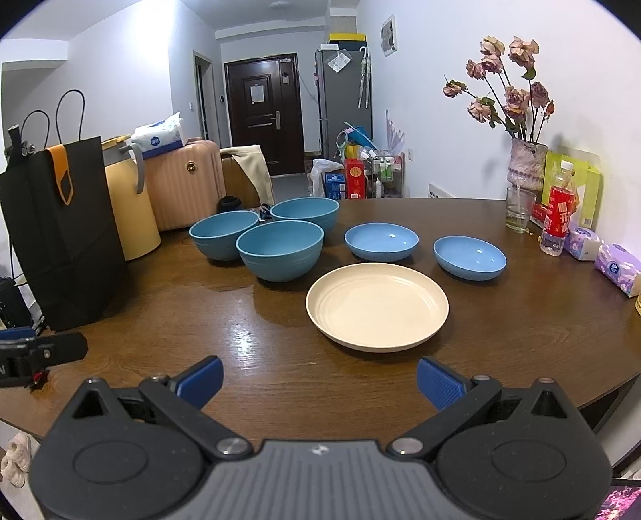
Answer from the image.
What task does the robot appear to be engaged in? The robot appears to be preparing to handle or arrange the dishes on the table.
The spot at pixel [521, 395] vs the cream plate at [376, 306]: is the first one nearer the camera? Yes.
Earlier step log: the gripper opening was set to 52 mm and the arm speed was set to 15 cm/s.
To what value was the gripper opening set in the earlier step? The gripper opening was set to 52 mm.
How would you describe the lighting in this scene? Bright and indoor
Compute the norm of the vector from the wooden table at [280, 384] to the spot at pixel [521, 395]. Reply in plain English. The wooden table at [280, 384] and the spot at pixel [521, 395] are 28 centimetres apart.
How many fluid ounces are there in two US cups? There are 16 US fluid ounces in two US cups.
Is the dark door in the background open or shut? Shut
